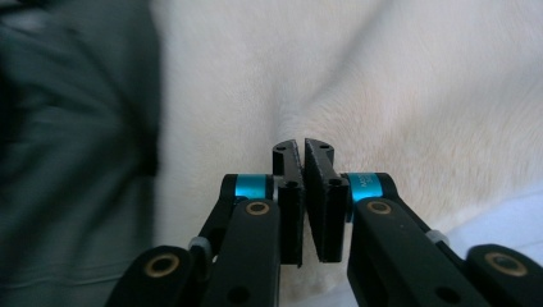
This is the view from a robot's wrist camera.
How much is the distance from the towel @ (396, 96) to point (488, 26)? 9.3 cm.
